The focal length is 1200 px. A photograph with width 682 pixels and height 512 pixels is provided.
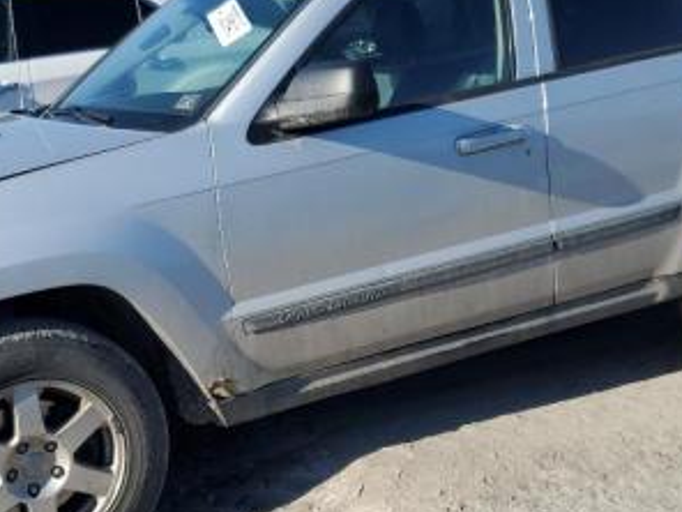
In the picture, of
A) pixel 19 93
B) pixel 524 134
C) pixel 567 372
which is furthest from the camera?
pixel 19 93

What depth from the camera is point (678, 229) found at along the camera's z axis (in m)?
4.67

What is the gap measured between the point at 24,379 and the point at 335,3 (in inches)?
63.2

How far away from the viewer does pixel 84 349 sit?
11.6ft

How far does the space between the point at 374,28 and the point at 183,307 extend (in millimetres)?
1203

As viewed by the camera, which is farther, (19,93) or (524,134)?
(19,93)

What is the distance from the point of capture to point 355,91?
378cm

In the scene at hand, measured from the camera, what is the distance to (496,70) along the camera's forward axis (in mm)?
4309

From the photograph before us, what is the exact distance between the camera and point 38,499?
353 centimetres

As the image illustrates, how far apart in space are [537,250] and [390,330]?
650mm

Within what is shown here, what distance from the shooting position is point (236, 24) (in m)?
4.25

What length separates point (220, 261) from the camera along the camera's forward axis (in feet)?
12.3

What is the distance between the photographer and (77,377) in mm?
3539

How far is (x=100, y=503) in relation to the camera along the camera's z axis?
3.63m

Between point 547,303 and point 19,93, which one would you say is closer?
point 547,303

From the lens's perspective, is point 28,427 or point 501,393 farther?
point 501,393

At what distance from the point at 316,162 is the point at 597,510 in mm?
1440

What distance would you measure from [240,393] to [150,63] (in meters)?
1.35

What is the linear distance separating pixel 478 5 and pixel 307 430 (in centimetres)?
174

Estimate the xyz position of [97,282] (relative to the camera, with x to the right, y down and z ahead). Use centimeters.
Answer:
(-72, 8, 355)

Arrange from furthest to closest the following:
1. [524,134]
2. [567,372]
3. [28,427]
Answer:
1. [567,372]
2. [524,134]
3. [28,427]

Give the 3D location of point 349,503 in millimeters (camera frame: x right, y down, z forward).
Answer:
(27, 835, 4047)

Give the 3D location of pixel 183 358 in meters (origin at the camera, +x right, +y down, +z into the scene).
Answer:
(-0.49, 0.32, 3.73)
